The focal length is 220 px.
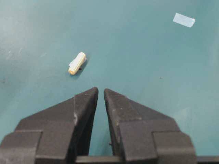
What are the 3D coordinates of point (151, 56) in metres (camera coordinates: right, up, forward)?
(0.048, 0.032, 0.251)

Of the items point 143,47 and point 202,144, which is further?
point 143,47

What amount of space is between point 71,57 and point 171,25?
13.5 cm

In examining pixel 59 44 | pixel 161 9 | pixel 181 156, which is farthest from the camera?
pixel 161 9

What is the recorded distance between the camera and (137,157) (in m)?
0.078

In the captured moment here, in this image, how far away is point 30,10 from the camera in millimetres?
264

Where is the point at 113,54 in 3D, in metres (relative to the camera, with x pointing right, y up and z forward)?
(0.006, 0.034, 0.247)

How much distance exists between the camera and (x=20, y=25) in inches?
9.90

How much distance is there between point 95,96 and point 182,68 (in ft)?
0.486

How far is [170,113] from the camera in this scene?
217 millimetres

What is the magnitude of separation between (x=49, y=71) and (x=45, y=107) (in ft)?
0.131

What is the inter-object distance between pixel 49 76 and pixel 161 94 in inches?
4.54

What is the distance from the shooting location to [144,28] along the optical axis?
0.273m

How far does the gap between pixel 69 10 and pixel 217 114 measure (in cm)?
20.4

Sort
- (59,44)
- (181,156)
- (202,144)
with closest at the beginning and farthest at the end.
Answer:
1. (181,156)
2. (202,144)
3. (59,44)

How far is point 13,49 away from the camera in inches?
9.24

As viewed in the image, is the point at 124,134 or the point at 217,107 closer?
the point at 124,134

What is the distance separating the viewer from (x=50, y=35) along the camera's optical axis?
250 millimetres

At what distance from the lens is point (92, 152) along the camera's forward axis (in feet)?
0.624

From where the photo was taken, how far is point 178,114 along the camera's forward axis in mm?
217

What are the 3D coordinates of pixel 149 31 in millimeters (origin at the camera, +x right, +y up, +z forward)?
(51, 66, 272)

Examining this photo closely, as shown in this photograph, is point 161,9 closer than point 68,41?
No
